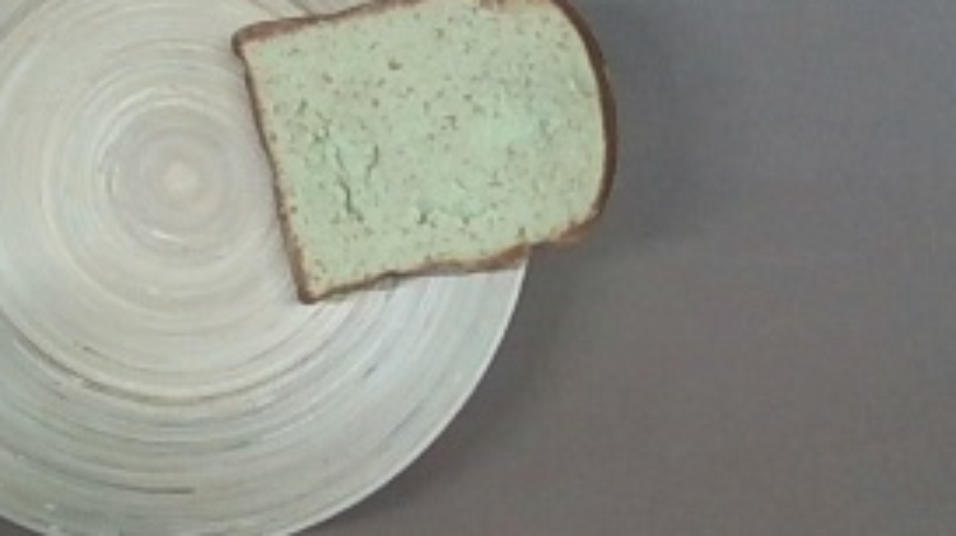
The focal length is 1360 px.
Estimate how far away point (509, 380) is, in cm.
59.3
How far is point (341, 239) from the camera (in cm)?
54.7
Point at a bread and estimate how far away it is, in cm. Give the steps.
Pixel: (435, 120)
Opposite edges: (271, 168), (610, 98)
Apparent size = sqrt((610 - 271)^2 + (168 - 98)^2) = 346 px
Actual size ≈ 14.0 cm
Depth = focal length * actual size / apparent size = 1360 * 14.0 / 346 = 55.0 cm
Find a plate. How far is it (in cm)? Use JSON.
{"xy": [29, 201], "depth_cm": 57.0}
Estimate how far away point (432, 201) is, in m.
0.532
